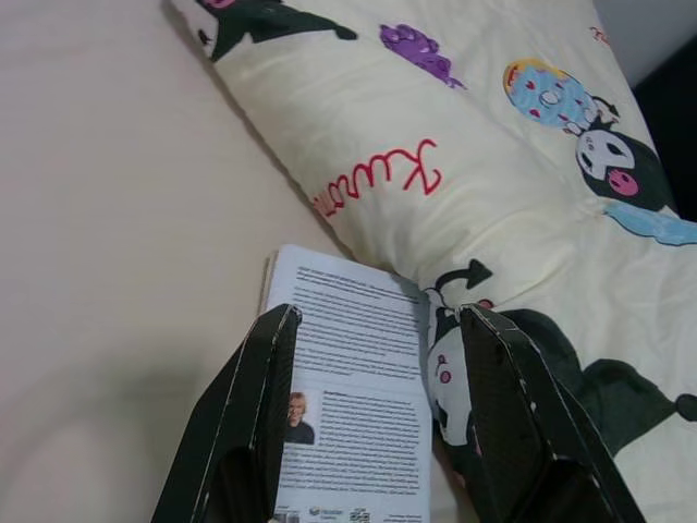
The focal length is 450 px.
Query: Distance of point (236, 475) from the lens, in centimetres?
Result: 6.8cm
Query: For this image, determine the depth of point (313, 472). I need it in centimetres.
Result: 29.8cm
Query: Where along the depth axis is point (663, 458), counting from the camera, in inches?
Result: 11.4in
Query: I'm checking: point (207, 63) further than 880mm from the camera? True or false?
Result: false
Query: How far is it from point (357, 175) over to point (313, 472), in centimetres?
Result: 21.5cm
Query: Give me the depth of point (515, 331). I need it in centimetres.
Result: 9.2cm
